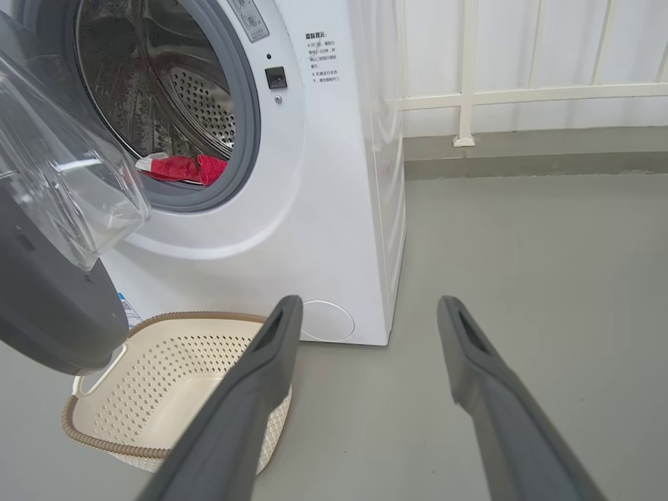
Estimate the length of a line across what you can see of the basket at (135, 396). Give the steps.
True size ≈ 24.4 cm
Edge pixels: (97, 448), (198, 312)
Size in the image = √((198 − 97)² + (448 − 312)²) = 169 px
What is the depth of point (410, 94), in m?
1.260
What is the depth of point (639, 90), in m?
1.063
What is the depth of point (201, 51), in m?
0.713
